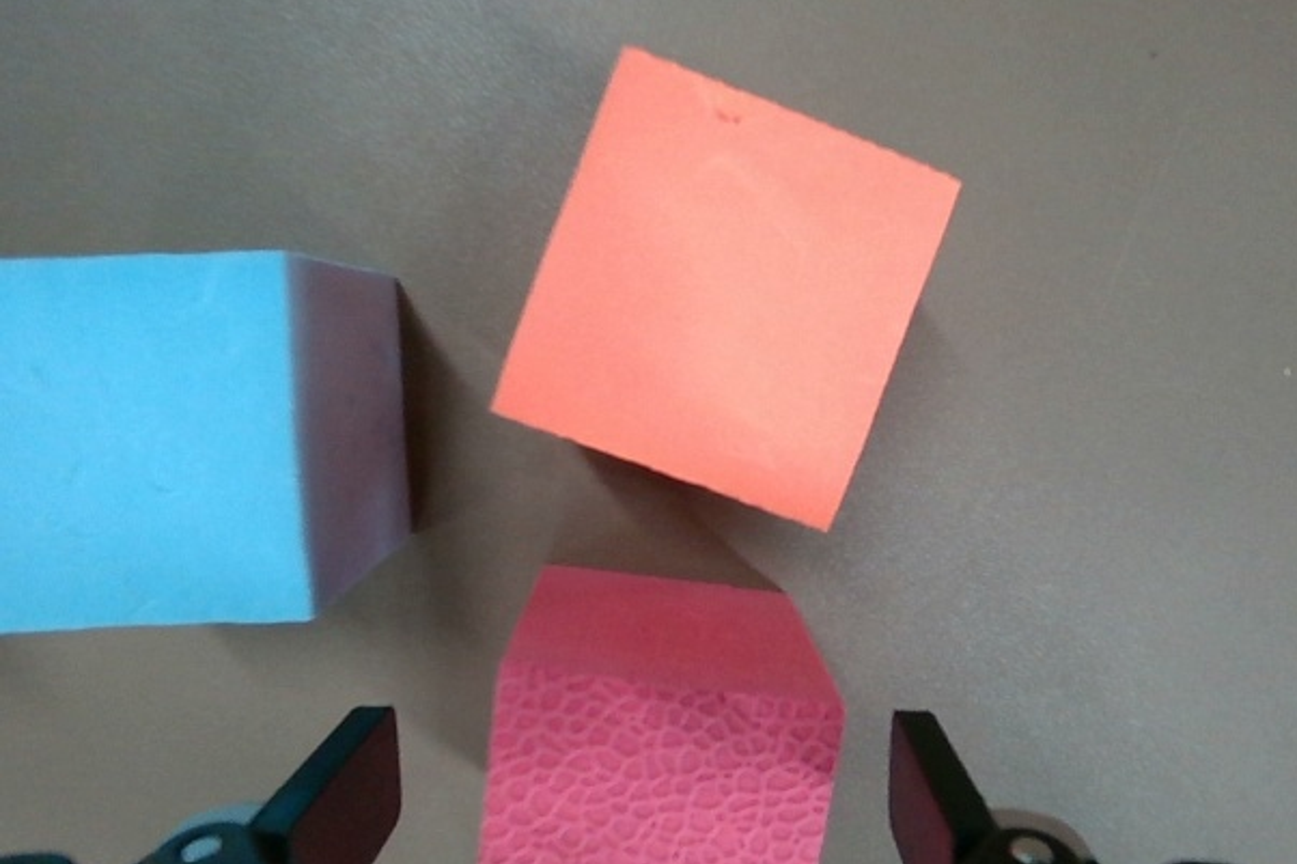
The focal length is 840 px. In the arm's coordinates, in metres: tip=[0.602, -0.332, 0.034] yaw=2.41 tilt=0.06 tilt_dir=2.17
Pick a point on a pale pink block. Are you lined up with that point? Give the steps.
Pale pink block: pixel (668, 714)
Going straight down, the gripper lands at: (644, 757)
Offset right in the picture ≈ 0.005 m
Offset up in the picture ≈ 0.018 m
Picture right, in the arm's axes = (cos(yaw), sin(yaw)) = (cos(2.41), sin(2.41)) = (-0.744, 0.668)
Picture up, in the arm's axes = (-sin(yaw), cos(yaw)) = (-0.668, -0.744)
Move = offset right * picture right + offset up * picture up = 0.005 * (-0.744, 0.668) + 0.018 * (-0.668, -0.744) = (-0.016, -0.010) m
New position = tip + move = (0.602, -0.332) + (-0.016, -0.010) = (0.586, -0.342) m
Distance to move = sqrt((-0.016)^2 + (-0.010)^2) = 0.019 m
Lined up (within 0.02 m)? 0.019 < 0.02, so yes
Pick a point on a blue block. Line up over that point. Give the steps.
Blue block: pixel (203, 455)
Going straight down, the gripper lands at: (644, 757)
Offset right in the picture ≈ -0.069 m
Offset up in the picture ≈ 0.064 m
Picture right, in the arm's axes = (cos(yaw), sin(yaw)) = (cos(2.41), sin(2.41)) = (-0.744, 0.668)
Picture up, in the arm's axes = (-sin(yaw), cos(yaw)) = (-0.668, -0.744)
Move = offset right * picture right + offset up * picture up = -0.069 * (-0.744, 0.668) + 0.064 * (-0.668, -0.744) = (0.009, -0.094) m
New position = tip + move = (0.602, -0.332) + (0.009, -0.094) = (0.611, -0.426) m
Distance to move = sqrt(0.009^2 + (-0.094)^2) = 0.094 m
Lined up already (within 0.02 m)? 0.094 >= 0.02, so no
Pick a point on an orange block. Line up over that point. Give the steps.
Orange block: pixel (735, 270)
Going straight down, the gripper lands at: (644, 757)
Offset right in the picture ≈ 0.017 m
Offset up in the picture ≈ 0.092 m
Picture right, in the arm's axes = (cos(yaw), sin(yaw)) = (cos(2.41), sin(2.41)) = (-0.744, 0.668)
Picture up, in the arm's axes = (-sin(yaw), cos(yaw)) = (-0.668, -0.744)
Move = offset right * picture right + offset up * picture up = 0.017 * (-0.744, 0.668) + 0.092 * (-0.668, -0.744) = (-0.074, -0.057) m
New position = tip + move = (0.602, -0.332) + (-0.074, -0.057) = (0.528, -0.389) m
Distance to move = sqrt((-0.074)^2 + (-0.057)^2) = 0.093 m
Lined up already (within 0.02 m)? 0.093 >= 0.02, so no
